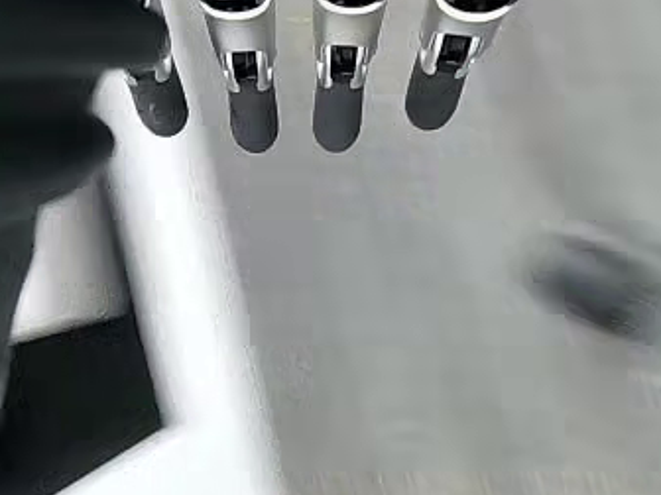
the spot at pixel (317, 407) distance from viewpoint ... 71.0 cm
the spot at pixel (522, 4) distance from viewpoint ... 57.6 cm
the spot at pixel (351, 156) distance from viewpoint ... 65.1 cm
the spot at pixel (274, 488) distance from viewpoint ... 74.3 cm
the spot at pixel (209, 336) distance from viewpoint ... 72.9 cm
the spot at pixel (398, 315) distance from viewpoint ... 66.3 cm
